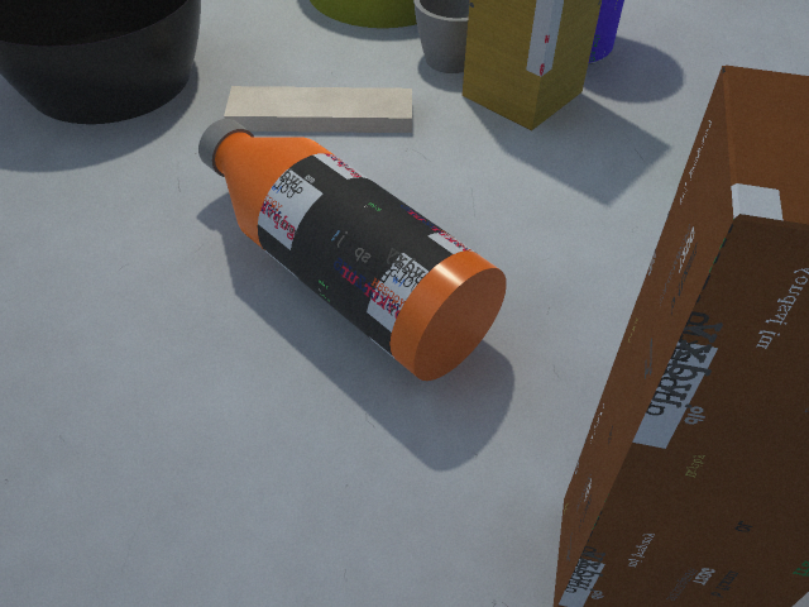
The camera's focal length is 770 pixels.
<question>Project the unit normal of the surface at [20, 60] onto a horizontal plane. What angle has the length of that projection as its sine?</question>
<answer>roughly 82°</answer>
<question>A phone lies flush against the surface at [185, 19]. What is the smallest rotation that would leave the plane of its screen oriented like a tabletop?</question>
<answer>roughly 82°</answer>
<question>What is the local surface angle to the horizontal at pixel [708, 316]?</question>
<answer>roughly 90°</answer>
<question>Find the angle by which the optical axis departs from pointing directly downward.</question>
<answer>roughly 41°</answer>
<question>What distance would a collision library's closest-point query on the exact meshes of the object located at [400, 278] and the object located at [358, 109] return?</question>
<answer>roughly 4.6 cm</answer>
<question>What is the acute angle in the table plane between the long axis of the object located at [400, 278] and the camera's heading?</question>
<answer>roughly 45°</answer>
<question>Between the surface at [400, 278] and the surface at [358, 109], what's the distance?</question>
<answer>roughly 19.8 cm</answer>
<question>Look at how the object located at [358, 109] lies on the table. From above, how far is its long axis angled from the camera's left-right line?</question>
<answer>roughly 0°</answer>
